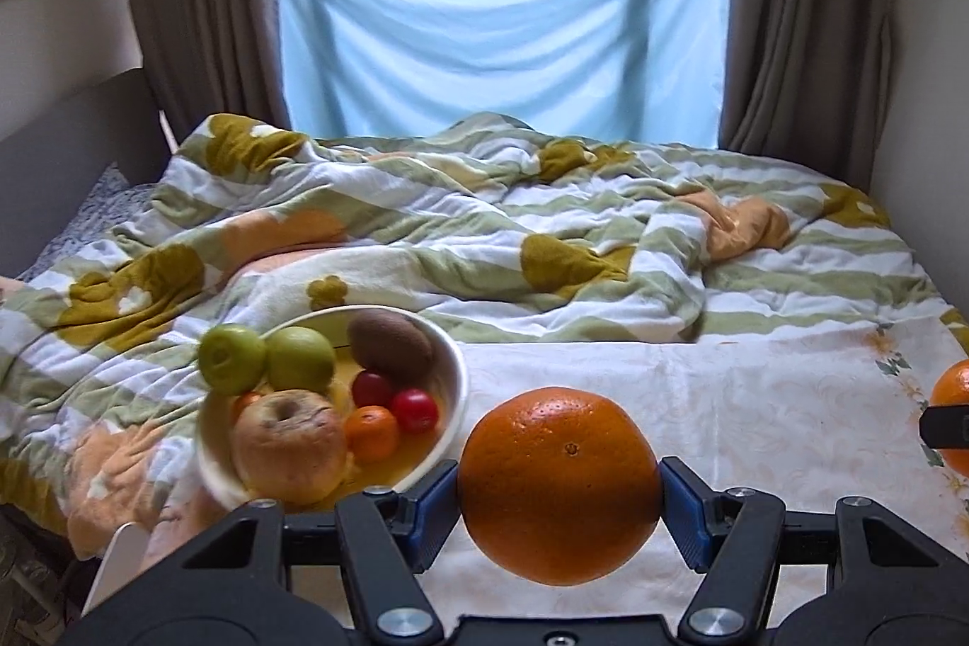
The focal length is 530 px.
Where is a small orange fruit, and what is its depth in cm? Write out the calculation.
Position in the image: (371, 433)
Edge pixels: (365, 407), (379, 462)
Apparent span = √((379 − 365)² + (462 − 407)²) = 57 px
True span ≈ 3.4 cm
Depth = focal length × true span / apparent span = 530 × 3.4 / 57 = 31.6 cm
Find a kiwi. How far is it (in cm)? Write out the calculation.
Position in the image: (389, 344)
Edge pixels: (349, 320), (432, 370)
Apparent span = √((432 − 349)² + (370 − 320)²) = 97 px
True span ≈ 6.8 cm
Depth = focal length × true span / apparent span = 530 × 6.8 / 97 = 37.2 cm
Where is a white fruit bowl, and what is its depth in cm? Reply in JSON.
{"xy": [459, 380], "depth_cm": 33.1}
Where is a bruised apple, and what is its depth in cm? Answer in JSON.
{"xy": [289, 443], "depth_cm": 25.1}
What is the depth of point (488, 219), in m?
0.834
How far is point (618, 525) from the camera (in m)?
0.123
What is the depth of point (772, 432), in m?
0.341
